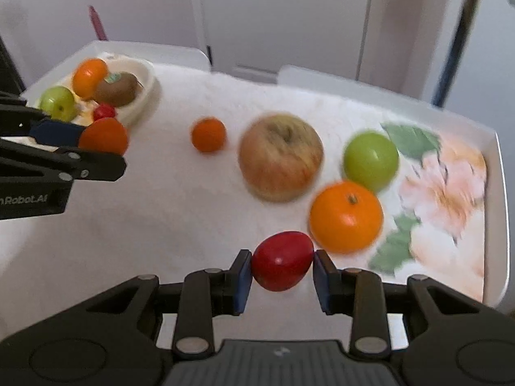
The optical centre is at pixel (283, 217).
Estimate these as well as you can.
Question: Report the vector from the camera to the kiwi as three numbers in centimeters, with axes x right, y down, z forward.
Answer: [-20.5, -12.3, 32.9]

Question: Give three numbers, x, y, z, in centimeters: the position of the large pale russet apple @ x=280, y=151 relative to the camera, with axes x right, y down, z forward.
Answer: [0.0, -2.7, 22.3]

